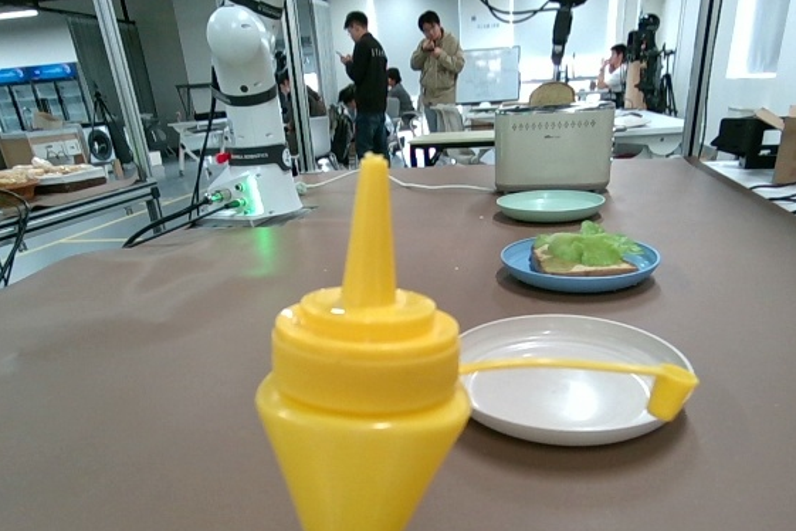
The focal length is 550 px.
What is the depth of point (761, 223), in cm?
88.8
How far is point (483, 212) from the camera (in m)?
1.086
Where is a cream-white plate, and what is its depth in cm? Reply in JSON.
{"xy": [549, 406], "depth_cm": 42.0}
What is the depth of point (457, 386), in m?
0.113
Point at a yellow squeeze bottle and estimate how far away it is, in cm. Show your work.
Position in the image: (361, 401)
Opposite edges: (270, 374), (446, 453)
Apparent size = √((446 - 270)² + (453 - 374)²) = 193 px
True size ≈ 3.8 cm
Depth = focal length × true size / apparent size = 550 × 3.8 / 193 = 10.8 cm
